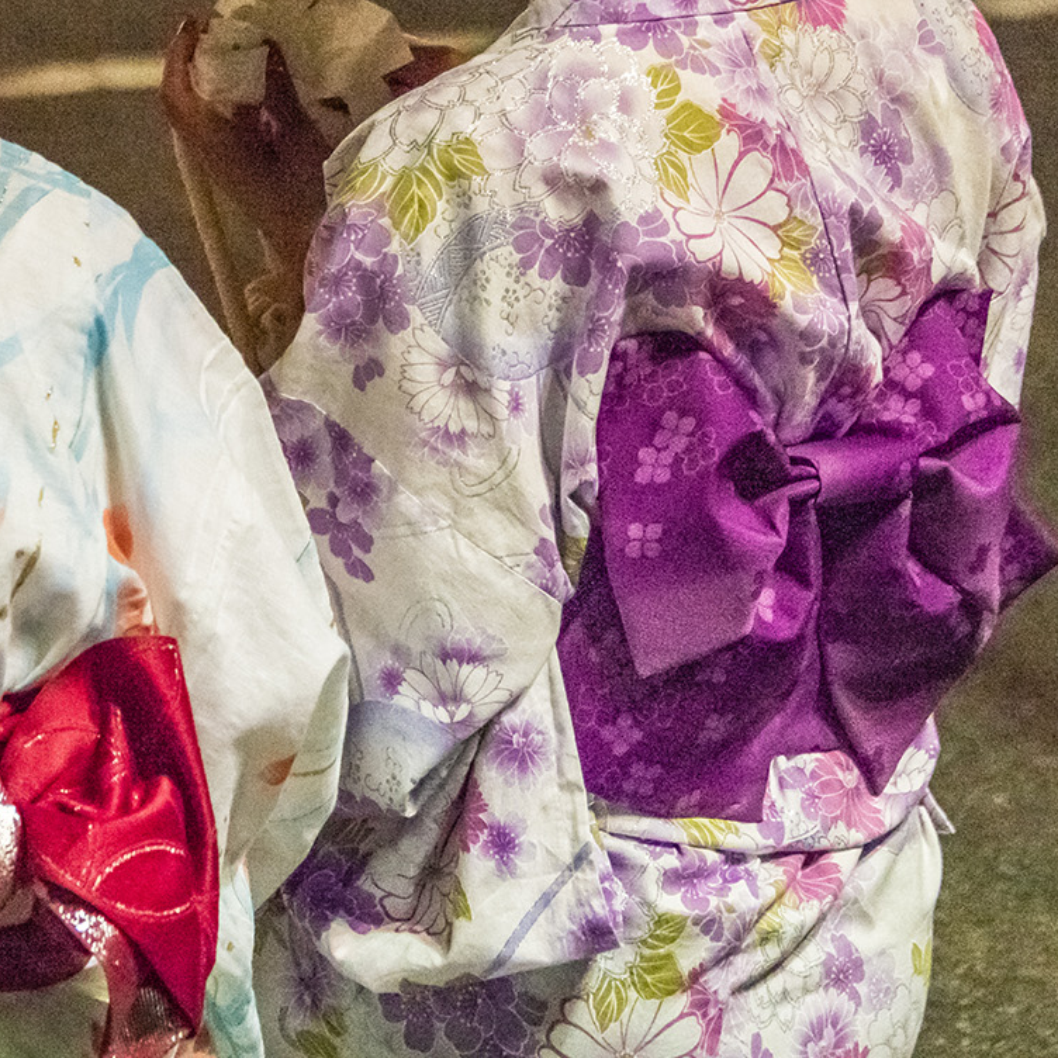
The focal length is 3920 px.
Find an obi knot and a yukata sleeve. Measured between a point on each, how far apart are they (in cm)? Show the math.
Obi knot: at (788, 570), depth: about 237.3 cm
Yukata sleeve: at (441, 566), depth: about 231.2 cm
Gap in the image plane: about 21.4 cm
Depth gap = 237.3 - 231.2 = 6.1 cm
Distance = sqrt(gap in the image plane^2 + depth gap^2) = sqrt(21.4^2 + 6.1^2) = 22.3 cm
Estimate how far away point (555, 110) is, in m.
2.32
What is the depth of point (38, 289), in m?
2.12
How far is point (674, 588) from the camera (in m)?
2.34
